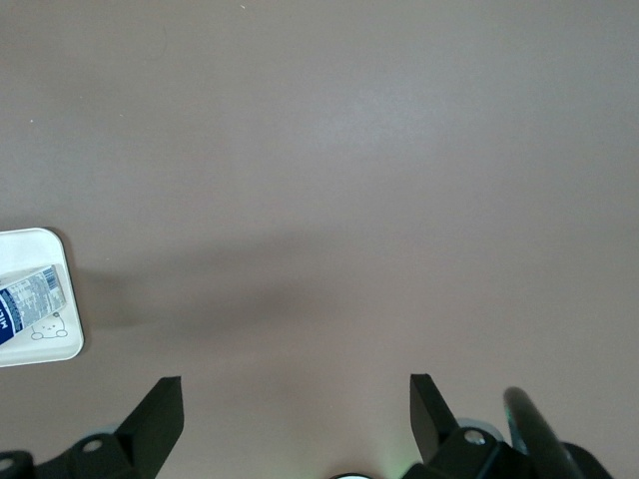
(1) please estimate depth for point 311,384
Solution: about 64.9 cm
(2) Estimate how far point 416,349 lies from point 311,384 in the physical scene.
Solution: about 18.6 cm
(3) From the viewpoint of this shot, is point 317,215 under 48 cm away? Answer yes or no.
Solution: no
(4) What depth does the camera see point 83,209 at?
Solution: about 59.7 cm
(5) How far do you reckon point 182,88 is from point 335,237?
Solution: about 31.9 cm
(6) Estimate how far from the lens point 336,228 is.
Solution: about 60.4 cm
